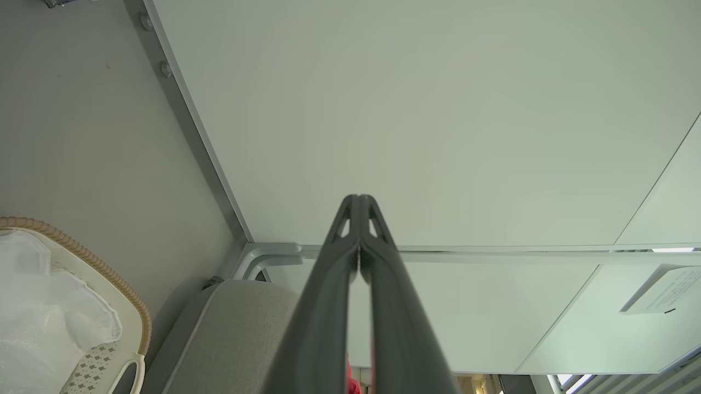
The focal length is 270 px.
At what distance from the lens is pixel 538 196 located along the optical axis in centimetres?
69.3

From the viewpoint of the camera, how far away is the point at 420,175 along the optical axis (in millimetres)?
704

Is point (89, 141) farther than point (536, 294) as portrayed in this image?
No

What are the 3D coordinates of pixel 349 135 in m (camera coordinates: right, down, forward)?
(-0.003, -0.179, 0.659)

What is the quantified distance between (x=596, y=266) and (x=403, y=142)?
73.2cm

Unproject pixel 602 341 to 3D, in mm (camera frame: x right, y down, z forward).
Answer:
(1029, 549, 1025)

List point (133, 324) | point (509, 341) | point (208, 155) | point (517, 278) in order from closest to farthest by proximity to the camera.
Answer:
point (133, 324) → point (208, 155) → point (517, 278) → point (509, 341)

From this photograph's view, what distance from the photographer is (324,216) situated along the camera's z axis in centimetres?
81.3

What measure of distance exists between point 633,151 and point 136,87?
1.16 meters

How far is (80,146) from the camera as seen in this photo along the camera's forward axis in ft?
1.48

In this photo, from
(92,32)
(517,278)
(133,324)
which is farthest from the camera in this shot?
(517,278)

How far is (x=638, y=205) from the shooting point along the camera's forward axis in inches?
26.80

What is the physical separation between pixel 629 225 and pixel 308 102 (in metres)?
0.94

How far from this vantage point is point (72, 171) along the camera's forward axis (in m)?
0.44

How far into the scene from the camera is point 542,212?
0.72m

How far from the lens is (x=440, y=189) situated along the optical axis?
2.356ft

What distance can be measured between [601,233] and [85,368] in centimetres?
122.1

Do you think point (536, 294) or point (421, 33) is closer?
point (421, 33)

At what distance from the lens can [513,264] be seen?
2.694 feet

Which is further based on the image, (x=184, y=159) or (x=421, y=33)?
(x=184, y=159)

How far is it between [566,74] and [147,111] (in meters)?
0.92

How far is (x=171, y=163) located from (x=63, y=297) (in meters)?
0.42

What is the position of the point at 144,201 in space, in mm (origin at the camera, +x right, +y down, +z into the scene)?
(-467, -15, 587)
